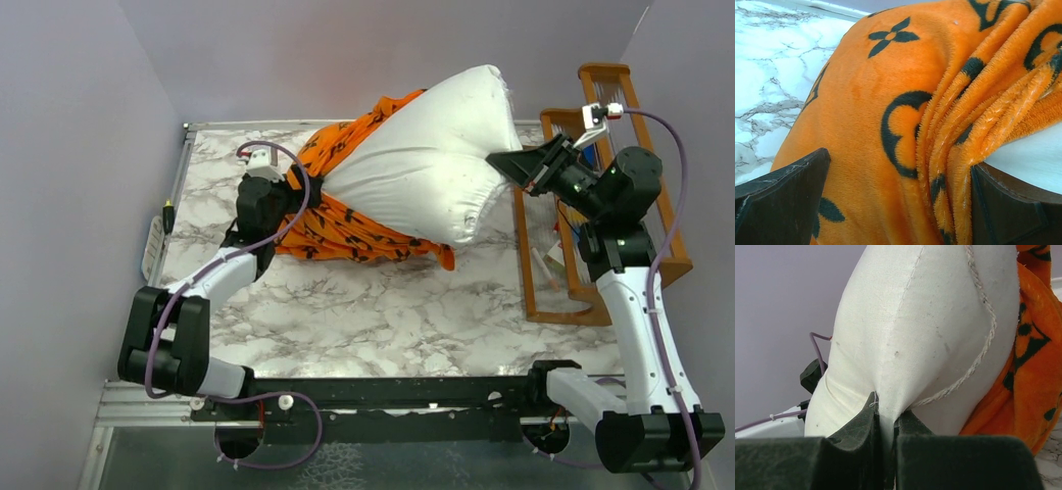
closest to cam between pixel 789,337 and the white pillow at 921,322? The nearer one is the white pillow at 921,322.
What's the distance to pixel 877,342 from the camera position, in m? 0.120 m, roughly.
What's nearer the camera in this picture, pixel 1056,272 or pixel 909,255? It looks like pixel 909,255 is nearer.
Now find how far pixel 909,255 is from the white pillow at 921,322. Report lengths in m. The distance is about 0.036 m.
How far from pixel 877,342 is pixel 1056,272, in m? About 0.633 m, straight-line.
